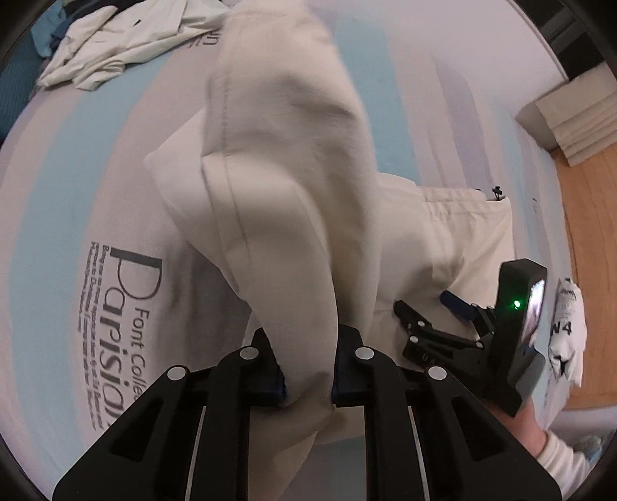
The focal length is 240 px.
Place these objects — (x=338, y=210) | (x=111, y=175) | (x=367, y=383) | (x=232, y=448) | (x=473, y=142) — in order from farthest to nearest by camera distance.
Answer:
1. (x=473, y=142)
2. (x=111, y=175)
3. (x=338, y=210)
4. (x=367, y=383)
5. (x=232, y=448)

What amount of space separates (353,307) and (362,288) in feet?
0.036

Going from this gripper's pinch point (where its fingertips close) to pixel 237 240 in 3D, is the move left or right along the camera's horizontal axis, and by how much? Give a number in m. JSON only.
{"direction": "left", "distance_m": 0.026}

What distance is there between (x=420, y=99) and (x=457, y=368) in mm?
492

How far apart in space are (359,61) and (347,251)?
1.520 ft

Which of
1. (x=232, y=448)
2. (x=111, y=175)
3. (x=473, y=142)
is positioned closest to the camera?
(x=232, y=448)

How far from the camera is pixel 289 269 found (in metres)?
0.090

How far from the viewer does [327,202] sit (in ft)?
0.336

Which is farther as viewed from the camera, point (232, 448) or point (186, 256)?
point (186, 256)

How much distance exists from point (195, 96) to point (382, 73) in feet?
1.183

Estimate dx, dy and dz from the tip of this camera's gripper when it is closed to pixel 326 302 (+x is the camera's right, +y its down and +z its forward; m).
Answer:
(0.008, -0.016, -0.041)

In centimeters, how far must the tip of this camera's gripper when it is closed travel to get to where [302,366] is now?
4.8

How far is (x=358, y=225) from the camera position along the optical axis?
10.5cm

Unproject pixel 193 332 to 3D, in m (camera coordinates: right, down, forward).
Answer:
(-0.101, 0.071, 0.186)

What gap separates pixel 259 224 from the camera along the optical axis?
3.51 inches

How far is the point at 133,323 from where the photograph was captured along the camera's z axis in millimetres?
170

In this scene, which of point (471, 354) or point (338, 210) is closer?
point (338, 210)

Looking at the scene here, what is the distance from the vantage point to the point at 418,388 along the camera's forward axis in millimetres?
66

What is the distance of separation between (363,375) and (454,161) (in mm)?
448

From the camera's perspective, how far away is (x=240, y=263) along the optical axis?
0.090m

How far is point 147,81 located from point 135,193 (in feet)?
0.706

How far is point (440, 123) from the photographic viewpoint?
0.381 m

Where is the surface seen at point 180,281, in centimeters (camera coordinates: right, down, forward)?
(-11.6, 2.6, 19.4)

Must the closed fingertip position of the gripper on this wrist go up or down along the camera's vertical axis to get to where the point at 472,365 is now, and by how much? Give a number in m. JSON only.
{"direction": "down", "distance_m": 0.052}

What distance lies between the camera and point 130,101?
0.217 meters

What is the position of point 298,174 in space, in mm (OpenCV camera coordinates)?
(-3, -34, 99)

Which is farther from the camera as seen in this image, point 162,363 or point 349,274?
point 162,363
